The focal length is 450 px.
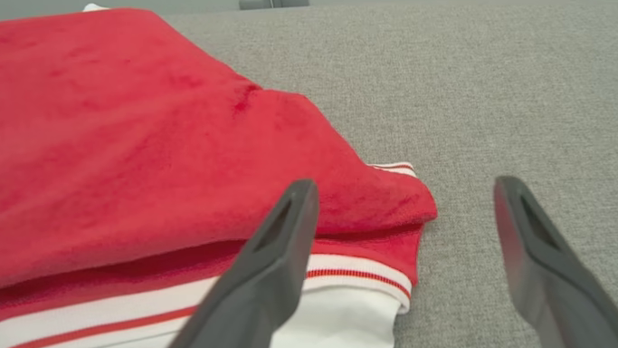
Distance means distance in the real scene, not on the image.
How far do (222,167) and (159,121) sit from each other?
39 millimetres

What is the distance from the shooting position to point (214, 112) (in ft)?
0.708

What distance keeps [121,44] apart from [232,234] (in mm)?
145

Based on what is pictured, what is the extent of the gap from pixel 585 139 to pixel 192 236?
20.4 cm

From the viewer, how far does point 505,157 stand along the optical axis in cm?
22.1

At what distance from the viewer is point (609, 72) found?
0.262 metres

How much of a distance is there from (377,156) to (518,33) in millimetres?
169

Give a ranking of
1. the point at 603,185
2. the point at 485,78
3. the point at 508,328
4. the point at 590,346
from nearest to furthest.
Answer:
the point at 590,346 → the point at 508,328 → the point at 603,185 → the point at 485,78

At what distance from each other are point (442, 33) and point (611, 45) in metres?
0.123

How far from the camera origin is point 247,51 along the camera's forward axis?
1.053 ft

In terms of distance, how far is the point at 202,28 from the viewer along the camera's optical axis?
0.359 meters

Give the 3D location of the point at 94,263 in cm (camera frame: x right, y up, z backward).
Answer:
(-7.6, -3.2, -17.6)

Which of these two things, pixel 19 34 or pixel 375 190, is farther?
pixel 19 34

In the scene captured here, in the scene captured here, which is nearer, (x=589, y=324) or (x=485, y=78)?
(x=589, y=324)

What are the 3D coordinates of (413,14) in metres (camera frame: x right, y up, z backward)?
(0.082, 0.127, -0.342)

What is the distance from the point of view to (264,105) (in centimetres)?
21.9

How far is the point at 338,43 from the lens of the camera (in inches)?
12.46

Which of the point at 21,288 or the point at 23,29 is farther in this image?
the point at 23,29

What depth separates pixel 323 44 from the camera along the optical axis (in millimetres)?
316

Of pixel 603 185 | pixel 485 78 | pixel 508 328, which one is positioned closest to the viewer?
pixel 508 328

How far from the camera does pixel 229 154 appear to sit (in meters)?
0.201

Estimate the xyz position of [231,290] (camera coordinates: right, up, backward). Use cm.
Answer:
(-1.3, -2.0, -8.1)

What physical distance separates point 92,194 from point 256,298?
13.1 centimetres
